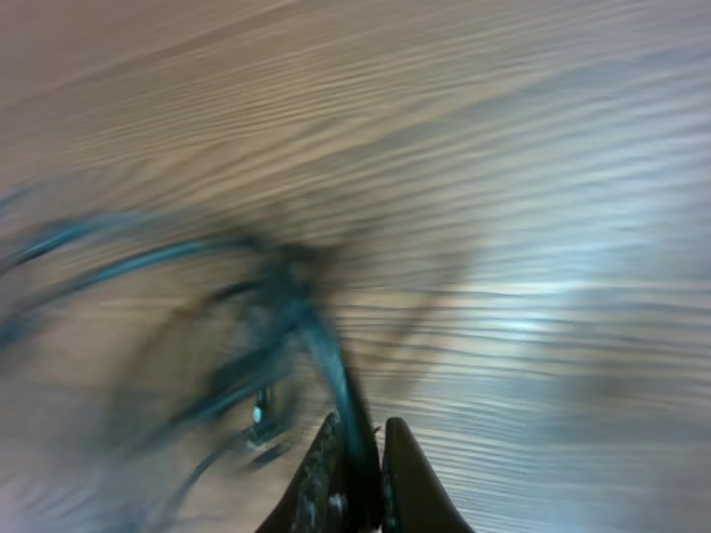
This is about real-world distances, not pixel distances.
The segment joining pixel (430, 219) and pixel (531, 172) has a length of 7 centimeters.
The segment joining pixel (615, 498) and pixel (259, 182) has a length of 30 centimeters.
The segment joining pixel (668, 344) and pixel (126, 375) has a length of 40 centimeters.
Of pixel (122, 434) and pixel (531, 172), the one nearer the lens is pixel (531, 172).
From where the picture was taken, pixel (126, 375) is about 41 centimeters away.
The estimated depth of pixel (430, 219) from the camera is 30 centimeters.
